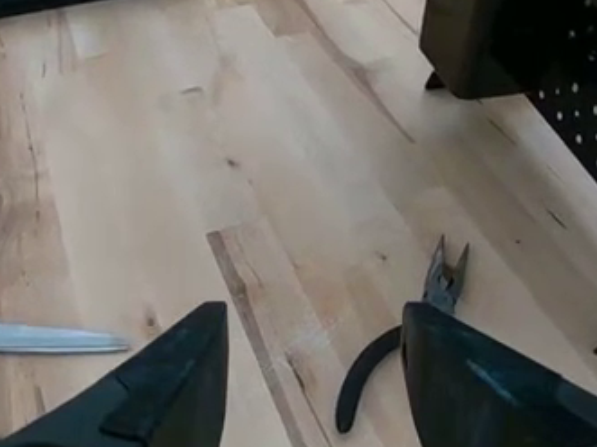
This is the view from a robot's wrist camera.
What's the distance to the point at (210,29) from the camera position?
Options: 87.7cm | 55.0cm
55.0cm

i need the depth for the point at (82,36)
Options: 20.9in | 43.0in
20.9in

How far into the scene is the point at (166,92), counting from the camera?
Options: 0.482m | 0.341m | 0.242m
0.482m

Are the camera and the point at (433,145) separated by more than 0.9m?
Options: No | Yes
No

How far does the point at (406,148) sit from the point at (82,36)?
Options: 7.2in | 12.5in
12.5in

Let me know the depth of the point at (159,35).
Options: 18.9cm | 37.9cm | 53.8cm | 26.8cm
53.8cm

